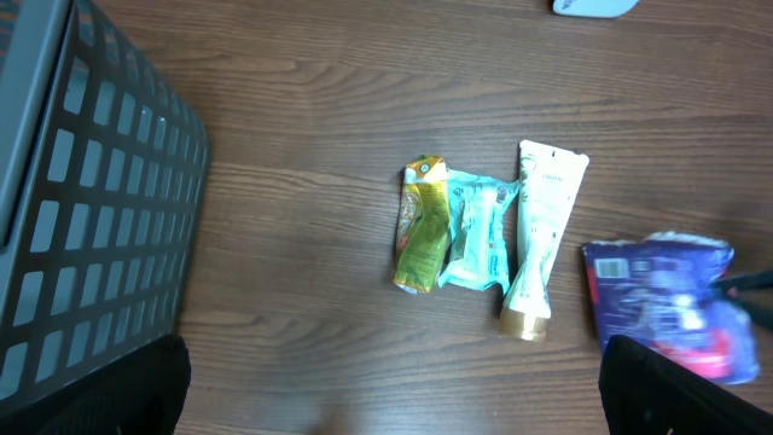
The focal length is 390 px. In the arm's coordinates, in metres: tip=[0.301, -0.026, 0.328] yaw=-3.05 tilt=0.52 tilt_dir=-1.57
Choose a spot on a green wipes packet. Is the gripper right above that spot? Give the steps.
Green wipes packet: at (481, 195)
Where the gripper would land: (370, 268)
Offset right in the image ≈ 0.113 m
Offset up in the image ≈ 0.079 m
Image right, in the arm's axes = (cos(yaw), sin(yaw)) = (cos(-3.05), sin(-3.05)) = (-0.996, -0.091)
Image up, in the arm's axes = (-sin(yaw), cos(yaw)) = (0.091, -0.996)
Move = offset right · image right + offset up · image up = 0.113 · (-0.996, -0.091) + 0.079 · (0.091, -0.996) = (-0.105, -0.089) m
New position = tip + move = (0.301, -0.026) + (-0.105, -0.089) = (0.196, -0.115) m
Distance to move = √((-0.105)² + (-0.089)²) = 0.138 m
Lined up (within 0.02 m)? 0.138 ≥ 0.02, so no
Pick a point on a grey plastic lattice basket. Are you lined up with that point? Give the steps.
Grey plastic lattice basket: at (105, 151)
Where the gripper would land: (370, 268)
Offset right in the image ≈ -0.159 m
Offset up in the image ≈ 0.080 m
Image right, in the arm's axes = (cos(yaw), sin(yaw)) = (cos(-3.05), sin(-3.05)) = (-0.996, -0.091)
Image up, in the arm's axes = (-sin(yaw), cos(yaw)) = (0.091, -0.996)
Move = offset right · image right + offset up · image up = -0.159 · (-0.996, -0.091) + 0.080 · (0.091, -0.996) = (0.166, -0.065) m
New position = tip + move = (0.301, -0.026) + (0.166, -0.065) = (0.467, -0.091) m
Distance to move = √(0.166² + (-0.065)²) = 0.178 m
Lined up (within 0.02 m)? 0.178 ≥ 0.02, so no
